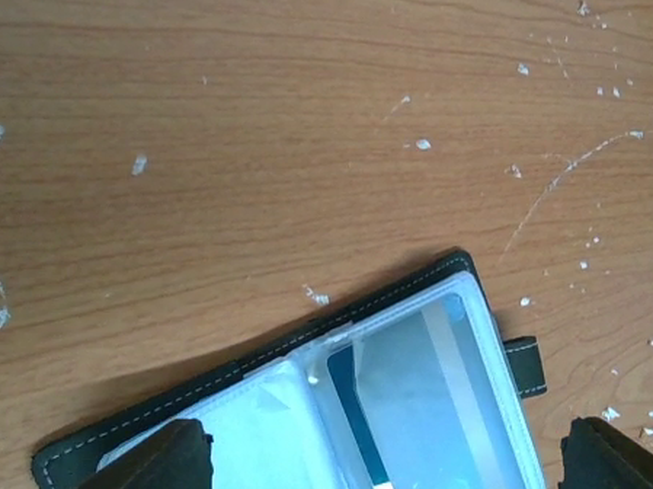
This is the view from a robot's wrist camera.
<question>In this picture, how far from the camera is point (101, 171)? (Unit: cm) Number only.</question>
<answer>16.7</answer>
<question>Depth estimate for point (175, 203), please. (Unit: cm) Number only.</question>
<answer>17.5</answer>
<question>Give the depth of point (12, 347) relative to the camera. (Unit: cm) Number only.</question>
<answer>15.4</answer>
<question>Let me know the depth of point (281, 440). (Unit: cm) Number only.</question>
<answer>17.3</answer>
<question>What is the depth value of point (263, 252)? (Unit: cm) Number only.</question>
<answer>18.6</answer>
